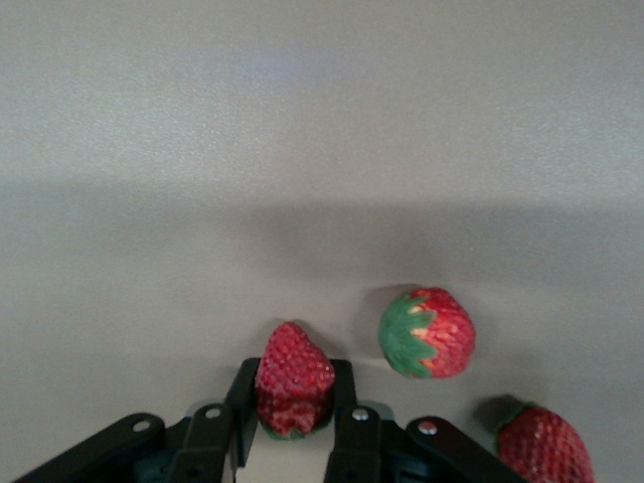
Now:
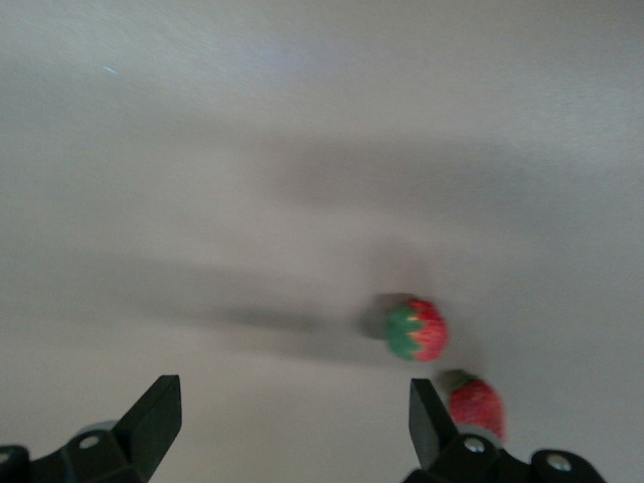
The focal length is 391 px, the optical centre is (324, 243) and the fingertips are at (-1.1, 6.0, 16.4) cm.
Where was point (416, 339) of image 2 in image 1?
[424, 340]
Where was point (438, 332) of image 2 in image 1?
[457, 327]
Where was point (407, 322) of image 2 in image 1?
[409, 315]
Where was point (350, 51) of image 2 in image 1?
out of view
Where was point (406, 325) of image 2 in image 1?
[407, 320]
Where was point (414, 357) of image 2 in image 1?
[426, 372]
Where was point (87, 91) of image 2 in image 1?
out of view
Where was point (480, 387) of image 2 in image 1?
[542, 418]
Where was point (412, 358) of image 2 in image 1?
[423, 374]
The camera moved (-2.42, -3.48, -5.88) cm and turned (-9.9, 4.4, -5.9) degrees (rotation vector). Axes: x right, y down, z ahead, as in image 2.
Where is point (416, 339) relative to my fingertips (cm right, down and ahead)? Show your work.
Same point in image 1: (424, 340)
Lens distortion: small
With the camera's turn undone = (424, 340) rotated by (9.9, -4.4, 5.9) degrees = (384, 277)
Shift in y = 277 - 339 = -62 px
Pixels from centre = 277 - 243 = 34 px
Depth = (focal length * move down - pixels from centre * move ahead) / shift = (391 * (-3.48) - 34 * (-5.88)) / (-62) = (-1360.68 - (-199.92)) / (-62) = -1160.76 / (-62) = 18.7 cm
Right of the camera = (x - centre x) * depth / focal length = (416 - 324) * 18.7 / 391 = 4.4 cm
Down from the camera = (y - centre y) * depth / focal length = (339 - 243) * 18.7 / 391 = 4.6 cm
From the fingertips = (right, down, depth) - fingertips = (4.4, 4.6, 18.7) - (-1.1, 6.0, 16.4) = (5.5, -1.4, 2.3) cm
Is that point where the fingertips would close? no
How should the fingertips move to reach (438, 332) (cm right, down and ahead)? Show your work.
Same point in image 1: (457, 327)
Lens distortion: small
With the camera's turn undone = (457, 327) rotated by (9.9, -4.4, 5.9) degrees = (416, 268)
Shift in y = 268 - 332 = -64 px
Pixels from centre = 268 - 243 = 25 px
Depth = (focal length * move down - pixels from centre * move ahead) / shift = (391 * (-3.48) - 25 * (-5.88)) / (-64) = (-1360.68 - (-147)) / (-64) = -1213.68 / (-64) = 19.0 cm
Right of the camera = (x - centre x) * depth / focal length = (438 - 324) * 19.0 / 391 = 5.5 cm
Down from the camera = (y - centre y) * depth / focal length = (332 - 243) * 19.0 / 391 = 4.3 cm
From the fingertips = (right, down, depth) - fingertips = (5.5, 4.3, 19.0) - (-1.1, 6.0, 16.4) = (6.6, -1.7, 2.6) cm
Is that point where the fingertips would close? no
